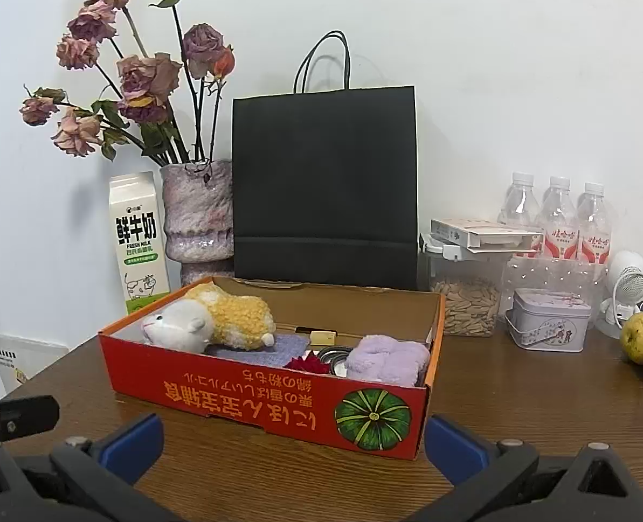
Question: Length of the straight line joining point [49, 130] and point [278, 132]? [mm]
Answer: 593 mm

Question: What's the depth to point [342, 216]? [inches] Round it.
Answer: 20 in

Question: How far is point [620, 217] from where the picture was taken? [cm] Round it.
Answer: 52 cm

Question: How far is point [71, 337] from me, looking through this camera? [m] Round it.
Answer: 0.83 m

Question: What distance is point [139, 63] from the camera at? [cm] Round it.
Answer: 41 cm

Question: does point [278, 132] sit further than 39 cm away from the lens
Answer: Yes

